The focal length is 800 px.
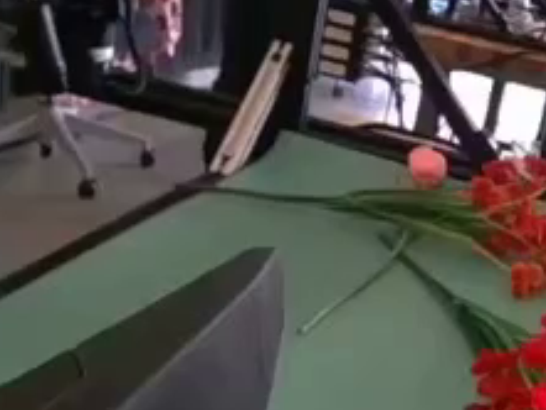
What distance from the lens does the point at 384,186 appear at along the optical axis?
0.73 metres

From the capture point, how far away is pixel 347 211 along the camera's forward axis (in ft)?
2.18

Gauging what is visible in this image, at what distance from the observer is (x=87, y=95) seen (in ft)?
3.03

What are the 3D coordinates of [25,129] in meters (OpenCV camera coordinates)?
(-0.889, -0.289, 3.283)

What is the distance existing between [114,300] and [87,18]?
483mm

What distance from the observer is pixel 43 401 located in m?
0.07

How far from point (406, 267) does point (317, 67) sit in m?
0.31

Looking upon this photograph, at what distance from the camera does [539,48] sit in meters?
1.86

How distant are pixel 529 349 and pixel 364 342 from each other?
116 mm

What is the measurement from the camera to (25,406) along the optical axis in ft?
0.24

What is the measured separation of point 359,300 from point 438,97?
0.30m

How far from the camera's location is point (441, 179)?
0.73m

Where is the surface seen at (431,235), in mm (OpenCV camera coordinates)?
(128, 25, 642)

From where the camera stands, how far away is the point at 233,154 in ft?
2.48

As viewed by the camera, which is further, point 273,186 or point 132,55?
point 132,55

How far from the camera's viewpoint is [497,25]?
6.450 feet

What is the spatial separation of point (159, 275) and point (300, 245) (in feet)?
0.37

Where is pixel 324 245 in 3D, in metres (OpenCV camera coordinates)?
(0.041, 0.030, 0.608)

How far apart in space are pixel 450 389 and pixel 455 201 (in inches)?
8.53
